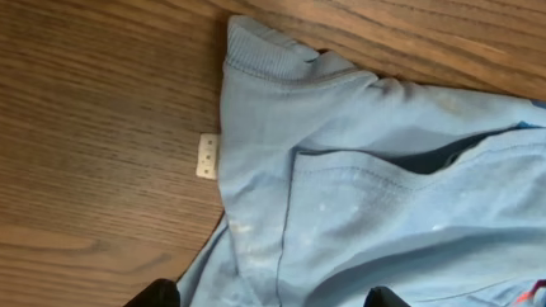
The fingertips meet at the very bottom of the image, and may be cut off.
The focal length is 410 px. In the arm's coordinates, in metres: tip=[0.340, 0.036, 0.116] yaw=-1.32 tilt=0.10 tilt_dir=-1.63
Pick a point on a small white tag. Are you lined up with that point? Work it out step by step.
Small white tag: at (206, 155)
Where the gripper would land: (249, 111)
Offset right in the picture ≈ -0.023 m
Offset up in the picture ≈ -0.026 m
Picture right, in the arm's axes = (cos(yaw), sin(yaw)) = (cos(-1.32), sin(-1.32)) = (0.248, -0.969)
Picture up, in the arm's axes = (-sin(yaw), cos(yaw)) = (0.969, 0.248)
Move = offset right × picture right + offset up × picture up = -0.023 × (0.248, -0.969) + (-0.026) × (0.969, 0.248) = (-0.031, 0.016) m
Goal = tip + move = (0.340, 0.036) + (-0.031, 0.016) = (0.309, 0.052) m
Length of the move = √((-0.031)² + 0.016²) = 0.035 m
Lined up (within 0.02 m)? 0.035 ≥ 0.02, so no
